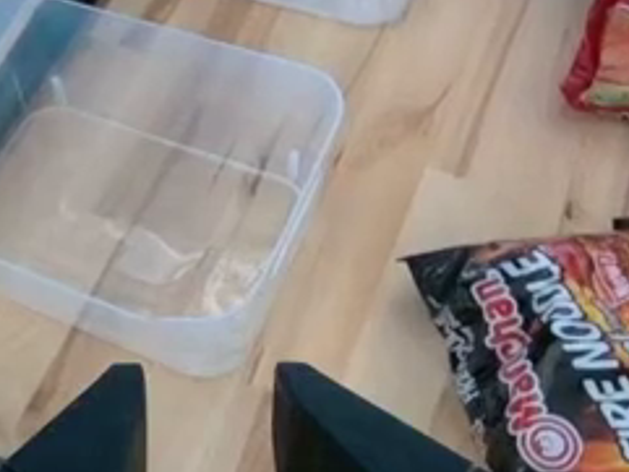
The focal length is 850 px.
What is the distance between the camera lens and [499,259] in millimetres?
406

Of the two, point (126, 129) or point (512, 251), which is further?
point (126, 129)

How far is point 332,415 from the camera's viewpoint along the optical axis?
9.0 centimetres

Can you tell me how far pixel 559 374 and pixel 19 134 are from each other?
31.0 cm

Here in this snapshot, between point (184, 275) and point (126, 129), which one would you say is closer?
point (184, 275)

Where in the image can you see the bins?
[118, 173]

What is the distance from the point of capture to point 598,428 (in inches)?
14.24

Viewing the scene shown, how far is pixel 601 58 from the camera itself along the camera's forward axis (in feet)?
1.600

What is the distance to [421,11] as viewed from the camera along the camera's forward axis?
54.2 centimetres

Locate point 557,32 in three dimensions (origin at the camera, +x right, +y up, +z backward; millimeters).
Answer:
(136, 118, -535)

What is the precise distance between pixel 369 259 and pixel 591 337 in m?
0.112

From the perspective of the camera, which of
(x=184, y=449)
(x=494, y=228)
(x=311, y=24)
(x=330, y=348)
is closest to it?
(x=184, y=449)

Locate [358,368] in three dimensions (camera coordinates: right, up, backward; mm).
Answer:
(19, -63, -415)

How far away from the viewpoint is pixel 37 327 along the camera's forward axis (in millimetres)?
416

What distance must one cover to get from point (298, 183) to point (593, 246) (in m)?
0.147

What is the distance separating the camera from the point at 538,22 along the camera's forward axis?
539mm

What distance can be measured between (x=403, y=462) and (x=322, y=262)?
366 mm

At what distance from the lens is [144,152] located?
0.477 meters
